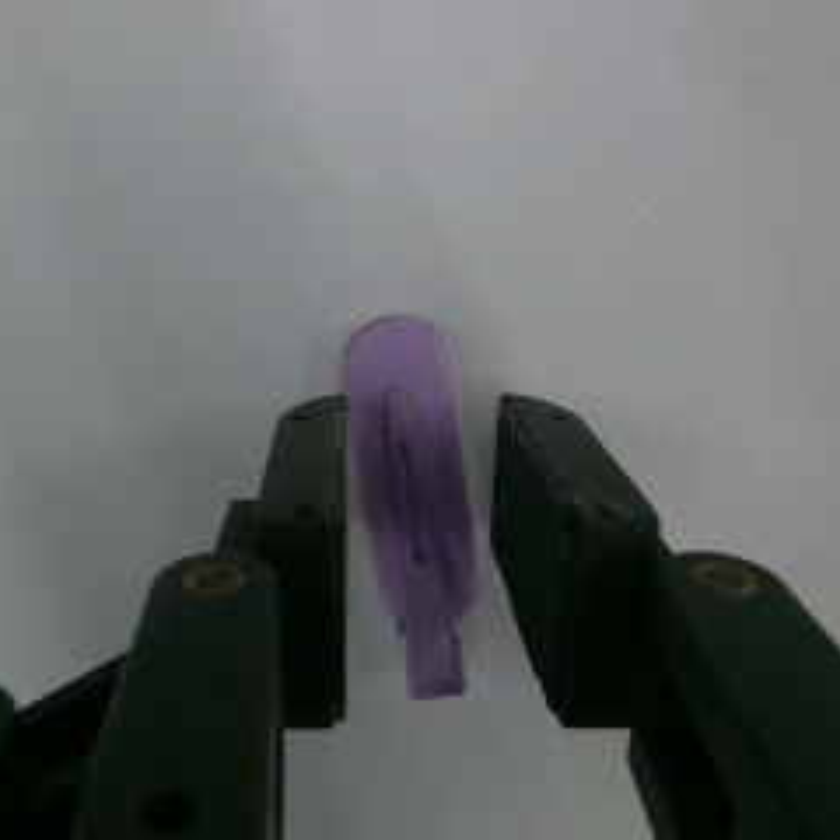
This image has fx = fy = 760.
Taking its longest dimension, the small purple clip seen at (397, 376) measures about 0.05 metres.
